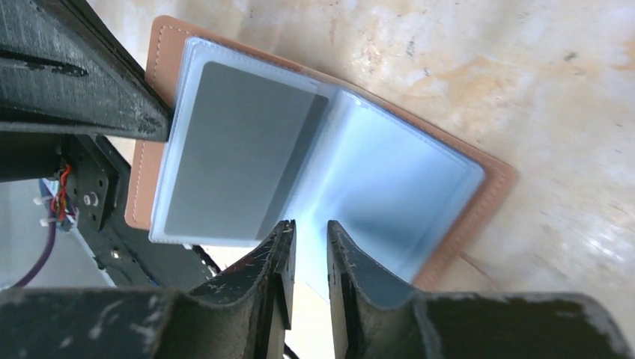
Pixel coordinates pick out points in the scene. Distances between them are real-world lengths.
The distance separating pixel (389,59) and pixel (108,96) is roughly 11 cm.
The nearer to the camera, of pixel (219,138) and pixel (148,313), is pixel (148,313).
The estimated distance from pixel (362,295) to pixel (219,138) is 9 cm.
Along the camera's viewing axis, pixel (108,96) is 12 cm out.
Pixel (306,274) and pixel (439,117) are 11 cm apart.
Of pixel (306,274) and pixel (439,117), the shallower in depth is pixel (439,117).
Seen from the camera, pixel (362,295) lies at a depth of 7 cm.
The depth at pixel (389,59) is 14 cm.
